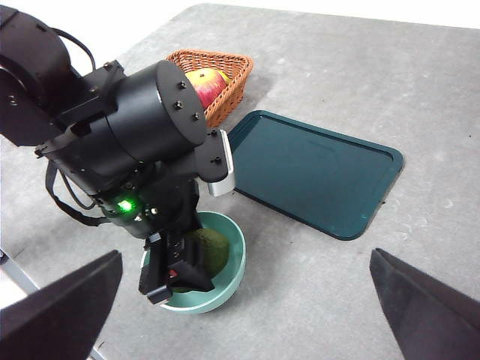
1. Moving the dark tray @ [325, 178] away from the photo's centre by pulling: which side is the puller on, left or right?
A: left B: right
B
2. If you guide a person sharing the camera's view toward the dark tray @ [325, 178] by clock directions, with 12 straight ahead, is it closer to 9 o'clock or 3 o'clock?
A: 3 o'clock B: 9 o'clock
A
